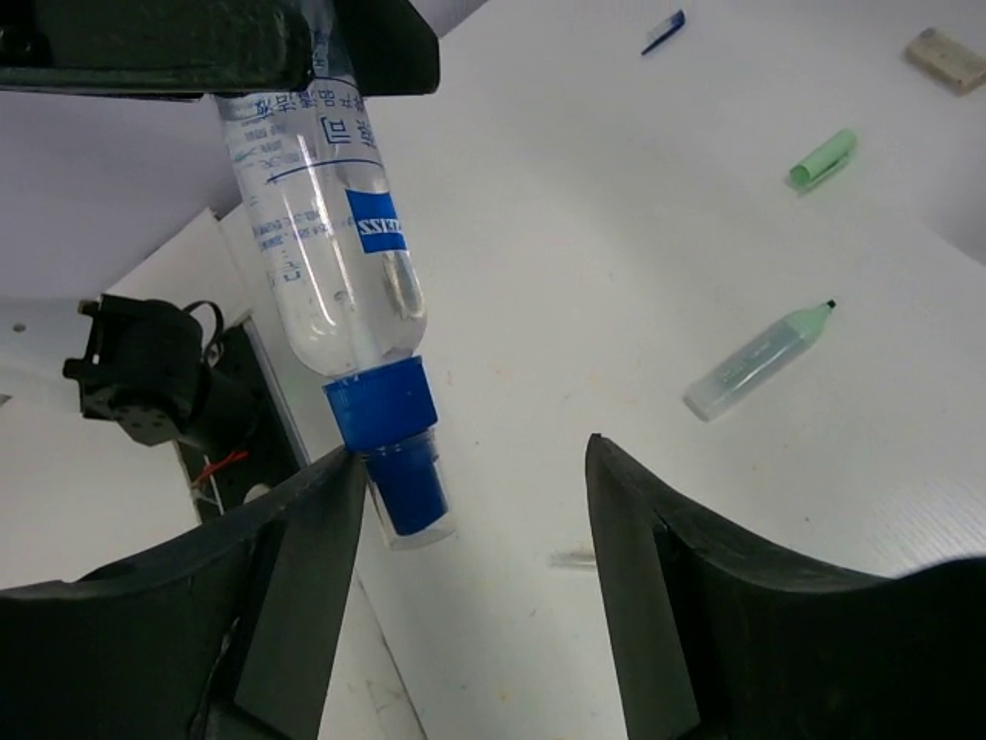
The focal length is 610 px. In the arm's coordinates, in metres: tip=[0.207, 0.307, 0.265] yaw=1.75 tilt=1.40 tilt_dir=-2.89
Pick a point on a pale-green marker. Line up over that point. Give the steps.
Pale-green marker: pixel (755, 363)
Spot straight below the gripper: (645, 604)
Gap right in the picture ~ 0.086 m
Gap up in the picture ~ 0.130 m
Picture right, in the arm's axes = (cos(yaw), sin(yaw)) = (cos(1.75), sin(1.75)) = (-0.178, 0.984)
Picture up, in the arm's axes = (-sin(yaw), cos(yaw)) = (-0.984, -0.178)
Move = gap right * picture right + gap up * picture up = 0.086 * (-0.178, 0.984) + 0.130 * (-0.984, -0.178) = (-0.143, 0.061) m
Target = tip + move = (0.207, 0.307) + (-0.143, 0.061) = (0.064, 0.368) m
Length of the move = sqrt((-0.143)**2 + 0.061**2) = 0.155 m
Lined up to begin with (within 0.02 m)? 0.155 >= 0.02, so no
